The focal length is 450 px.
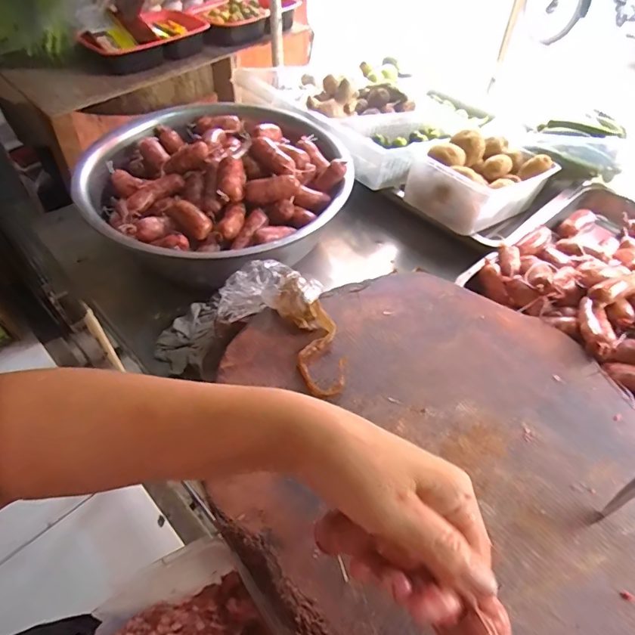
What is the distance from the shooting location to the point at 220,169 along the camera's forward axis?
580 millimetres

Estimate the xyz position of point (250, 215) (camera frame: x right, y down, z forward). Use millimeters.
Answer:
(-87, -132, 583)

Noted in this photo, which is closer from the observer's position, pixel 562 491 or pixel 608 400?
pixel 562 491

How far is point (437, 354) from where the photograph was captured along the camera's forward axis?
1.499ft

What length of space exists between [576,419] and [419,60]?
72.81 inches

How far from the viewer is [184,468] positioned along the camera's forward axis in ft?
0.906

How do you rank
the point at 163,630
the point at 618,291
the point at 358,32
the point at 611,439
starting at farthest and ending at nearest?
the point at 358,32 > the point at 618,291 > the point at 611,439 > the point at 163,630

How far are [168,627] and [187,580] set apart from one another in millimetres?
49

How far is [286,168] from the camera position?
57.7 cm

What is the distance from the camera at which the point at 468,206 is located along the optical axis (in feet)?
2.086

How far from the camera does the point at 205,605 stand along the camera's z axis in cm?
36.0

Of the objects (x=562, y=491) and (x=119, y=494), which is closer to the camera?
(x=562, y=491)

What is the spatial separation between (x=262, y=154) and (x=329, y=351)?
0.943 ft

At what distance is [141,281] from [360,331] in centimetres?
43.8

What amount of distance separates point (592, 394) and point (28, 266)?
1.352 meters

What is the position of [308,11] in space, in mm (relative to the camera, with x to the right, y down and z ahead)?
(-33, -1054, 1543)

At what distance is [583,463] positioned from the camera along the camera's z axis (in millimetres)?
390

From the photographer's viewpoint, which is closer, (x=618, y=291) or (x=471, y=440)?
(x=471, y=440)

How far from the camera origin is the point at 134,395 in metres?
0.283

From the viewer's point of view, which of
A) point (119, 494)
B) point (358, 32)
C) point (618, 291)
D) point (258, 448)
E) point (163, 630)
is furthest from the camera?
point (358, 32)

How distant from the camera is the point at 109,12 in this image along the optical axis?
76.8 centimetres

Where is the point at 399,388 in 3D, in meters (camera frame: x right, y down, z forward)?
(0.079, 0.068, 0.432)

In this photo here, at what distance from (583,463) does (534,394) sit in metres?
0.071
